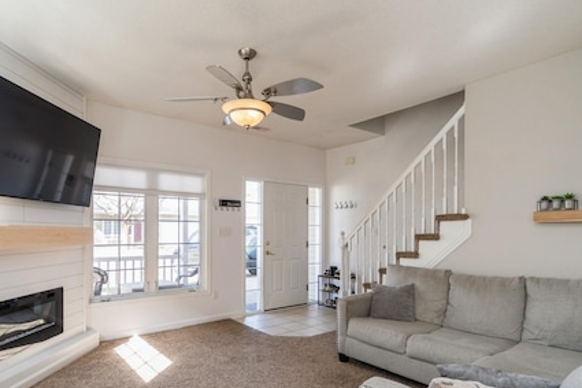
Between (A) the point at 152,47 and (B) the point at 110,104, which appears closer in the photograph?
(A) the point at 152,47

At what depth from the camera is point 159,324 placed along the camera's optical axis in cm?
430

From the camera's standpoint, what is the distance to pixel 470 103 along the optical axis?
3.70 meters

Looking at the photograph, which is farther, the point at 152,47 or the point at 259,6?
the point at 152,47

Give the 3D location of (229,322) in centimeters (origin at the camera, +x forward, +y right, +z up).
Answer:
(472, -83, -173)

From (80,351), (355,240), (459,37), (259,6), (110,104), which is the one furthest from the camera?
(355,240)

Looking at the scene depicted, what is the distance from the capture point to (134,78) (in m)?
3.42

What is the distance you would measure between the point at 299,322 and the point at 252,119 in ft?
10.3

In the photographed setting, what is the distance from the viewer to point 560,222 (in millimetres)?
3085

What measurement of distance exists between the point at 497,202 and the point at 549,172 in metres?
0.46

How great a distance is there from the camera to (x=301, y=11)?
2.44 meters

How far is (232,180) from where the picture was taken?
204 inches

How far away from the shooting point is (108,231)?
13.4 ft

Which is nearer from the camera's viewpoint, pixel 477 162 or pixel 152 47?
pixel 152 47

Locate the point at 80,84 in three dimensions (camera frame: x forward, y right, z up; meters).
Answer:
(3.52, -2.10, 1.08)

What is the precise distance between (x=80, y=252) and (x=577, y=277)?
456 centimetres

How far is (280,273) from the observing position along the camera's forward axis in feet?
18.9

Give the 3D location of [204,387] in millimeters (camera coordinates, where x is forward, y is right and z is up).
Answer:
(2785, -693, -1545)

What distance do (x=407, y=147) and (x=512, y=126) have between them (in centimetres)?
199

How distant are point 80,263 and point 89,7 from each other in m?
2.54

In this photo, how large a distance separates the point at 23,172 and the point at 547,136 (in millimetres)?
4297

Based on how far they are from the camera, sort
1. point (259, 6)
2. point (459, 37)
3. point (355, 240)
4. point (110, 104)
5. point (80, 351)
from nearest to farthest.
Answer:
1. point (259, 6)
2. point (459, 37)
3. point (80, 351)
4. point (110, 104)
5. point (355, 240)

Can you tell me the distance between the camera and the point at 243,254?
17.1 feet
